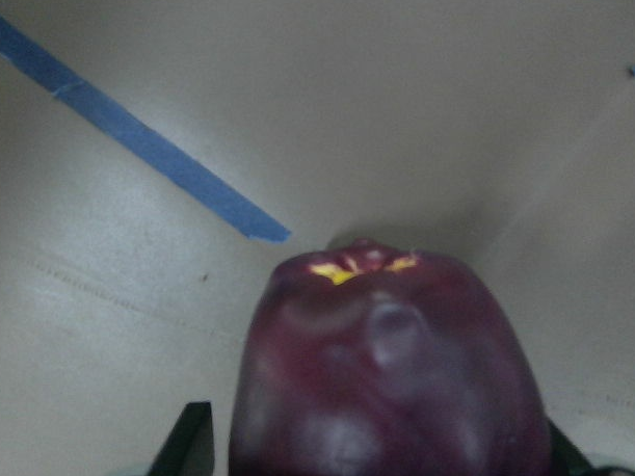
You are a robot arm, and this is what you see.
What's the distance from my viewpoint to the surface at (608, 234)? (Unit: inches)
5.7 inches
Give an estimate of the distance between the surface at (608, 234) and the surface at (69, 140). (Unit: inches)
6.7 inches
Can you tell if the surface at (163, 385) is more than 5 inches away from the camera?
Yes
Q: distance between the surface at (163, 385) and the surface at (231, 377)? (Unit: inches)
0.9 inches
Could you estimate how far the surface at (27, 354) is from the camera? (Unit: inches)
6.7 inches
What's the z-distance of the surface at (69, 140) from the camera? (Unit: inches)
6.1 inches
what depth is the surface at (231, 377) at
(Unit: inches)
6.5 inches
